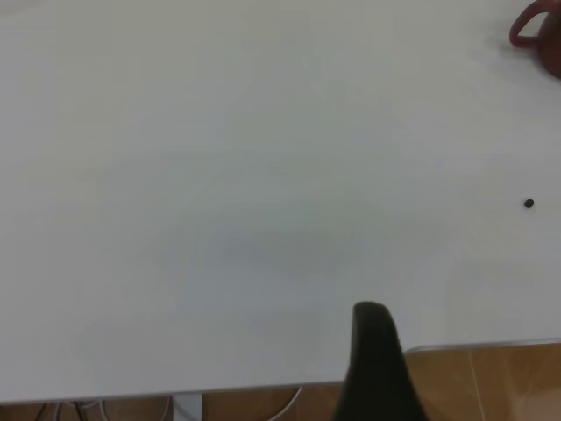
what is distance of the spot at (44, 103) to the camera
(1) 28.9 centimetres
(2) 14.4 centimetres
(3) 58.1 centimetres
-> (3)
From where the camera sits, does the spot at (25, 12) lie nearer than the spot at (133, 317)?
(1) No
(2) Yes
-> (1)
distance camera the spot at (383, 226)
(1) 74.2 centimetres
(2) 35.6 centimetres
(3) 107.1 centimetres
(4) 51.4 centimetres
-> (4)
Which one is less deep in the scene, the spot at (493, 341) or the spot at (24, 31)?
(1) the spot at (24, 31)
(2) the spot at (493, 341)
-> (2)
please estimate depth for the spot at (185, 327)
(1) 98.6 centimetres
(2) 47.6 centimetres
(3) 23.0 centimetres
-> (2)
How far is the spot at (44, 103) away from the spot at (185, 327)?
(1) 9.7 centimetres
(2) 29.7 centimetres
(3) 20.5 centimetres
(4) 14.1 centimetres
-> (2)
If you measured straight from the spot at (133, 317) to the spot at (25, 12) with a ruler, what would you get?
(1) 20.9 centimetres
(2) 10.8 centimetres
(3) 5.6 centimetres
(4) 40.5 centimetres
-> (4)
